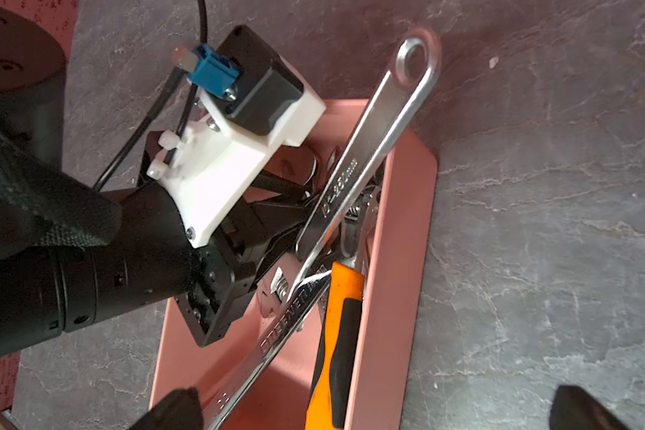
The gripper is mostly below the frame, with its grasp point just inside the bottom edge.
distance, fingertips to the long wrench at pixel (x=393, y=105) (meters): 0.122
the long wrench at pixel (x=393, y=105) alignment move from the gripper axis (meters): right by 0.010, then up by 0.044
